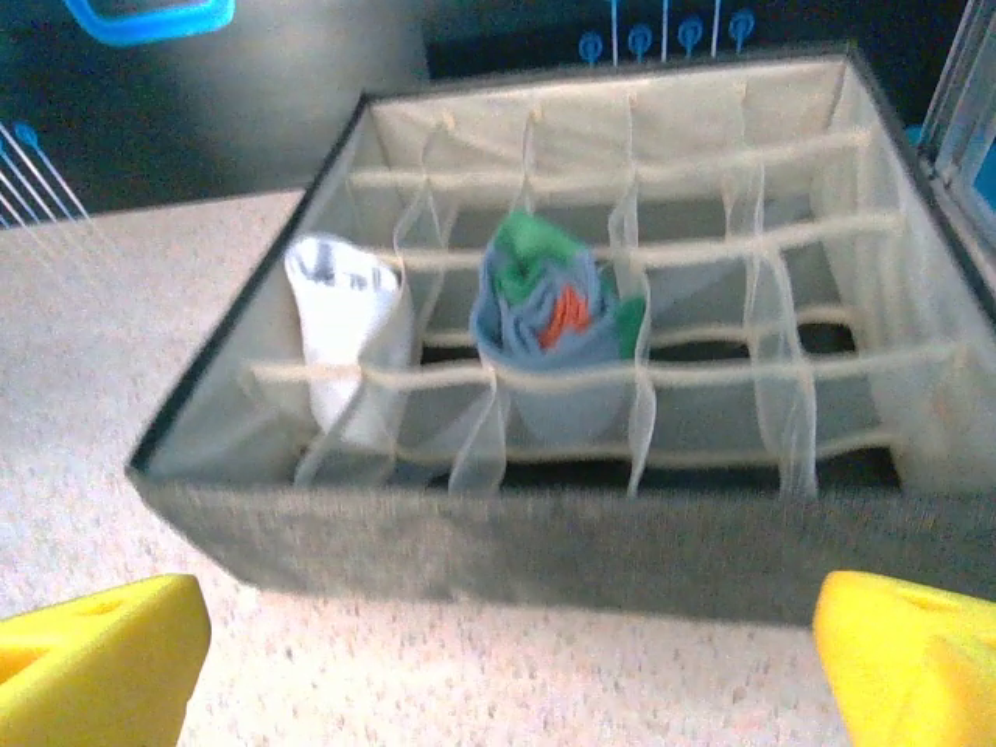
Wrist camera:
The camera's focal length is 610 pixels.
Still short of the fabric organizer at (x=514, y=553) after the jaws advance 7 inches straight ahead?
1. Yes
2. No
2
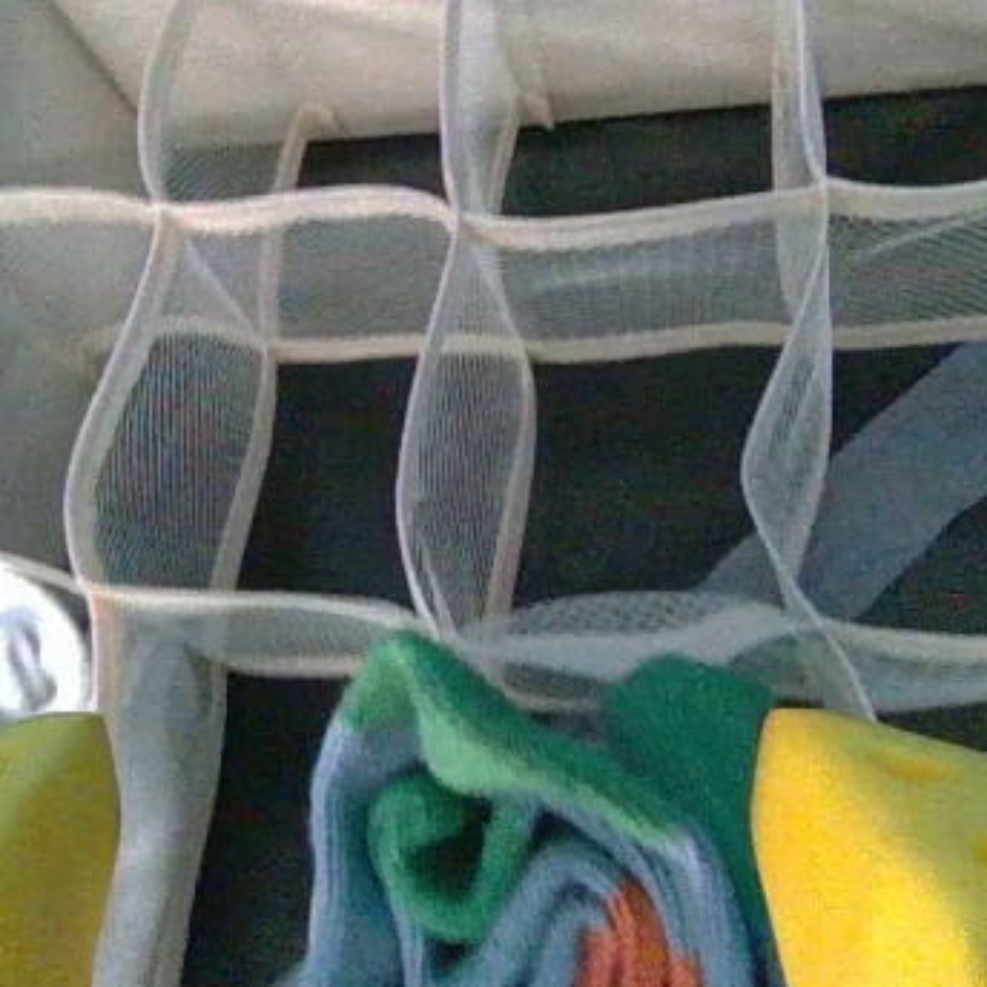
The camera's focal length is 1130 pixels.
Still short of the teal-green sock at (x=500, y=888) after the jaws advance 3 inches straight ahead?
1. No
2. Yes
1
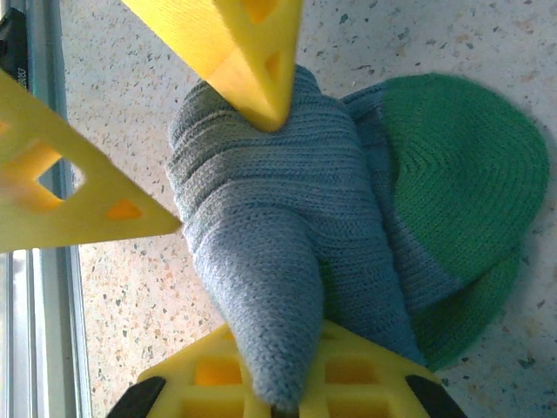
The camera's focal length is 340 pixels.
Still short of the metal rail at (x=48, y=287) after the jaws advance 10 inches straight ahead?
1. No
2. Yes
1
